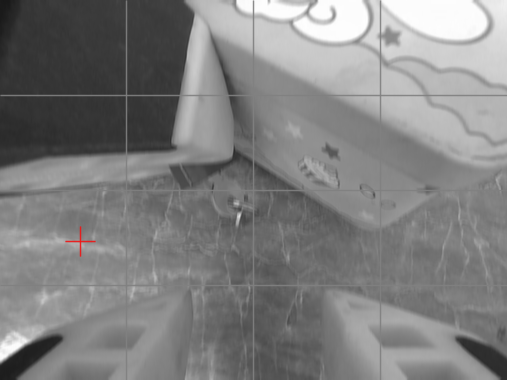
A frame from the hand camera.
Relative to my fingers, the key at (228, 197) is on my left.
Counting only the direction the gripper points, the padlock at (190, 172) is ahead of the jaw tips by 18 millimeters.
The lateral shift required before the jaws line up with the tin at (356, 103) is 22 millimeters to the right.
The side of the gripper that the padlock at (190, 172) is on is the left.
